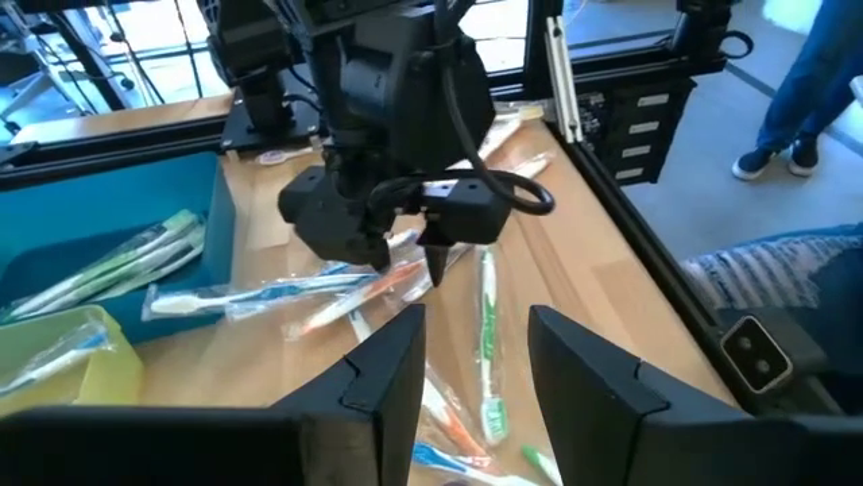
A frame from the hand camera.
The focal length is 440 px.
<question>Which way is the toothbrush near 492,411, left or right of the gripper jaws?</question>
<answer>Right</answer>
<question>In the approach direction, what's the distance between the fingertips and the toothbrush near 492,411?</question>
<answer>160 mm</answer>
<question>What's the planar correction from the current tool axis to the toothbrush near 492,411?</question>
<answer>Right: 31 mm, down: 164 mm</answer>
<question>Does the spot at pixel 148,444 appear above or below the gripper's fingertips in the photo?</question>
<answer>Below</answer>
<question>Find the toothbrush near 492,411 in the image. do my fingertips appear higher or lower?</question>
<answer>Higher</answer>
